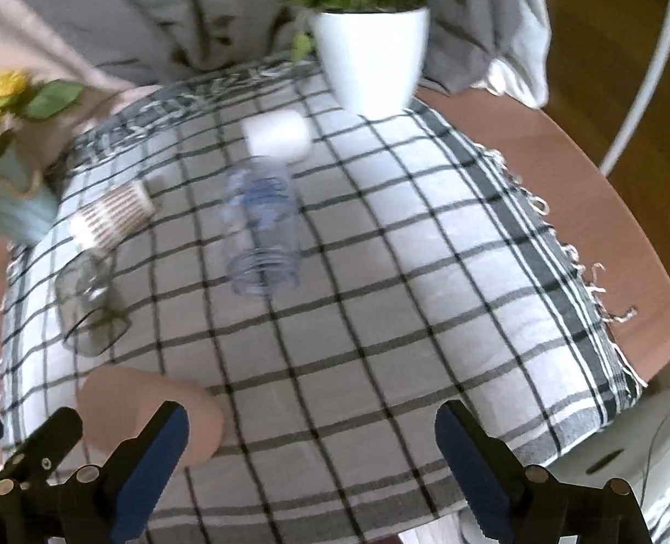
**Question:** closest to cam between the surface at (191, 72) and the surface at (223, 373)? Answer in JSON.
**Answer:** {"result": "surface at (223, 373)"}

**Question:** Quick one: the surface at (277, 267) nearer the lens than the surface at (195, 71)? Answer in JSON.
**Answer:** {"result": true}

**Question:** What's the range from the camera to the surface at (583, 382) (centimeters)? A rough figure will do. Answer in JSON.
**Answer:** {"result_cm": 23}

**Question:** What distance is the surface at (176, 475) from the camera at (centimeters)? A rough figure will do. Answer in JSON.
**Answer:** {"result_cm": 22}

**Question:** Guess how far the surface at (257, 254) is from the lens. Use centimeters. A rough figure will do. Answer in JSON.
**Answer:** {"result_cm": 25}

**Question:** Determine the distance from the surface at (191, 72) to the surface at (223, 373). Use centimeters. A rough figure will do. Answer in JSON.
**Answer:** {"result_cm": 46}

